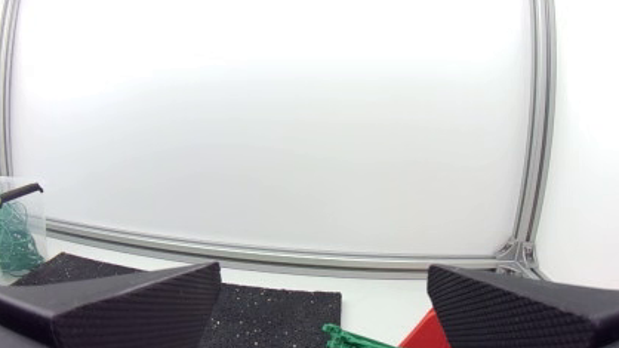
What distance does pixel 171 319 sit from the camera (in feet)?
0.233

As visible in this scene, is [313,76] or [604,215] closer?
[604,215]

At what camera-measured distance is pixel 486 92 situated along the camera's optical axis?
0.561 meters

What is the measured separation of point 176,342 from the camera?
2.86 inches

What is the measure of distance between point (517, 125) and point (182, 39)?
26.85 inches

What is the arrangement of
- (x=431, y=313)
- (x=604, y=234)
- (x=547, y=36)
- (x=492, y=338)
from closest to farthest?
(x=492, y=338)
(x=431, y=313)
(x=604, y=234)
(x=547, y=36)

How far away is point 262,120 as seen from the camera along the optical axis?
0.619m

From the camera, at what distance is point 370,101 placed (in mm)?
591

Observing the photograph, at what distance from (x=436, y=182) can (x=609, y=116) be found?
346 millimetres

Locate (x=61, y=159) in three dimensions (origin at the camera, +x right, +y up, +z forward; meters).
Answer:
(-0.633, 0.043, 0.688)

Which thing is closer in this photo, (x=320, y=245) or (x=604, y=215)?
(x=604, y=215)

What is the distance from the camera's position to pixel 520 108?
556 mm

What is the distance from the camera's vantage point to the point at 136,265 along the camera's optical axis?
598 millimetres

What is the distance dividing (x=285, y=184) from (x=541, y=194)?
0.501 metres

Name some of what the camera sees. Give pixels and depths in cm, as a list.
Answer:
- red box (431, 338): 29.6 cm

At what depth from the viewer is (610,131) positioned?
342mm

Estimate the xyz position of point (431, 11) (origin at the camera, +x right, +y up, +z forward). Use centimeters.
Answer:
(22.2, 30.5, 54.4)

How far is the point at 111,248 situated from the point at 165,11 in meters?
0.525
